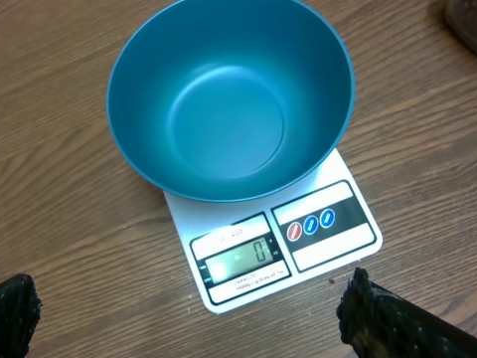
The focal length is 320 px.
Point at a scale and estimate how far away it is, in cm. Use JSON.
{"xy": [261, 244], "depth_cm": 26.4}
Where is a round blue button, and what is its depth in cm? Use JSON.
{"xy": [328, 217], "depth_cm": 26.3}
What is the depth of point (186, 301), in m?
0.276
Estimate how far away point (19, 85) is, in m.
0.383
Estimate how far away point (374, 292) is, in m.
0.084
